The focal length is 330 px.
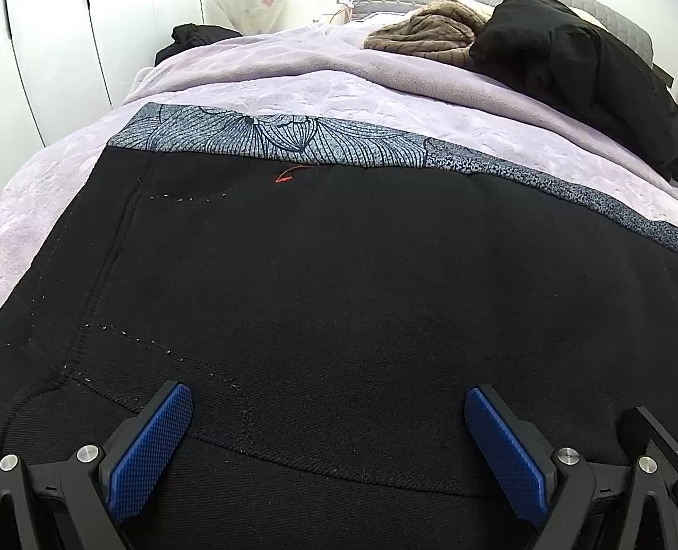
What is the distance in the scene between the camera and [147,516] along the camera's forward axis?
6.3 centimetres

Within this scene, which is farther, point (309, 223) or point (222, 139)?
point (222, 139)

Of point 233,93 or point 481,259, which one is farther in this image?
point 233,93

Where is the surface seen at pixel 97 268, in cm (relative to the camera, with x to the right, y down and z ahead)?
(-11.2, -0.5, 12.3)

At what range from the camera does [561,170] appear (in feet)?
0.64

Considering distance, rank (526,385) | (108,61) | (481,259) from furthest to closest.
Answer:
(108,61), (481,259), (526,385)

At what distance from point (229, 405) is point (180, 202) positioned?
10.8 centimetres

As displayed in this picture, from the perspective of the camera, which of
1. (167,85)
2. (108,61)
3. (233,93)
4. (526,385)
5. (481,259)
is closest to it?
(526,385)

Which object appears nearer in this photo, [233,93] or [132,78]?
[233,93]

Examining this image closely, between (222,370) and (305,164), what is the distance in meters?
0.11

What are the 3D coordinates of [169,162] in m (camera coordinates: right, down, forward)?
(-0.098, -0.068, 0.166)

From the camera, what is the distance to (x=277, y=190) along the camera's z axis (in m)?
0.15

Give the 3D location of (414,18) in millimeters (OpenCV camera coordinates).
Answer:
(113, -371, 359)

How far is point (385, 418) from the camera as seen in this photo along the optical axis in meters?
0.09

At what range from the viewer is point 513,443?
66mm

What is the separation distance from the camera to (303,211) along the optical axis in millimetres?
139

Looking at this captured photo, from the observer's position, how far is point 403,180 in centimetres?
14.8

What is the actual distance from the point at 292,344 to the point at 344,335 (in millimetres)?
17

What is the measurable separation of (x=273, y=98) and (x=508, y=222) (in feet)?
0.69

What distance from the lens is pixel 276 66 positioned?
322 mm

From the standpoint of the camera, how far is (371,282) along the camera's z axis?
11.7cm

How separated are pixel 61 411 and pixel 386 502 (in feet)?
0.39

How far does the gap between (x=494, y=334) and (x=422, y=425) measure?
4.0 centimetres
